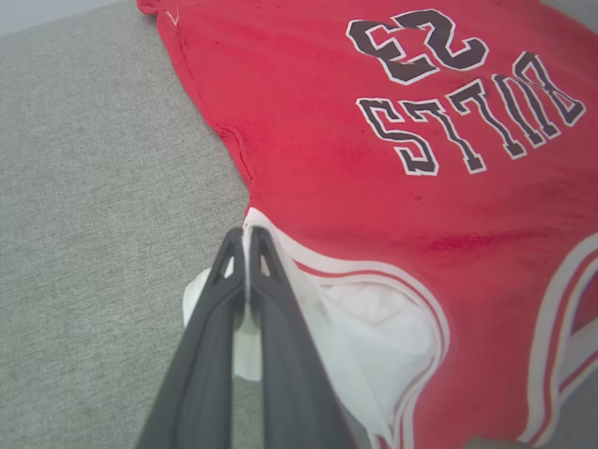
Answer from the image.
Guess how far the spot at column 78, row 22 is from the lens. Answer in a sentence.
The spot at column 78, row 22 sits about 261 millimetres away.
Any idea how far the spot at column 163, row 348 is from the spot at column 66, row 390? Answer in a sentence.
It comes to 49 millimetres.
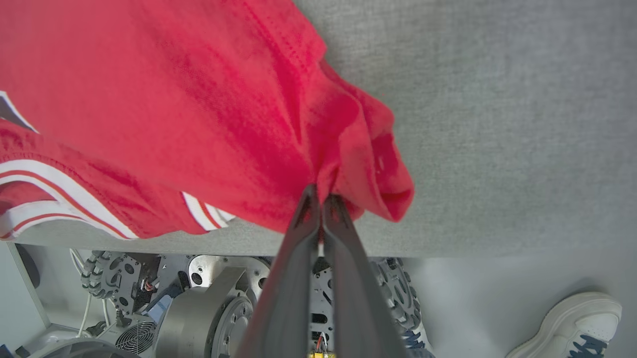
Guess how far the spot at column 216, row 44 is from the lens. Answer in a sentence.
The spot at column 216, row 44 sits about 112 millimetres away.
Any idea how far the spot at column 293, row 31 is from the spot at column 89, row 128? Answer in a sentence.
It comes to 135 millimetres.
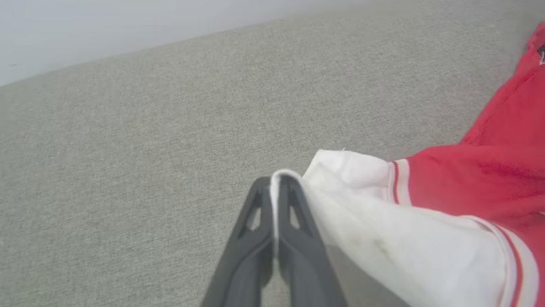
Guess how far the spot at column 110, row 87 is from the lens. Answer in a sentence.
The spot at column 110, row 87 sits about 350 millimetres away.
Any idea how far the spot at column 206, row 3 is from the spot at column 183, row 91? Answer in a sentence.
It comes to 317 millimetres.
